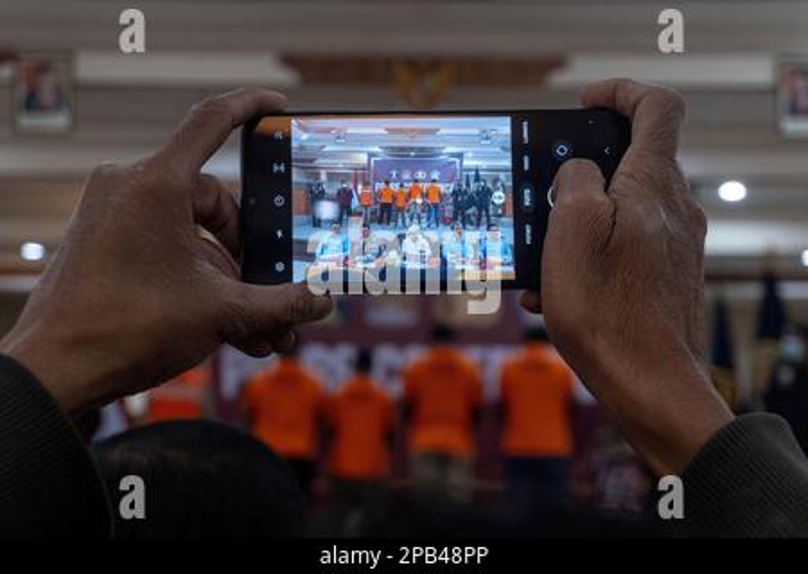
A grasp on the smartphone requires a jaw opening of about 7 cm.
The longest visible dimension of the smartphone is 16 cm.
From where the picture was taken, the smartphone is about 71 cm away.
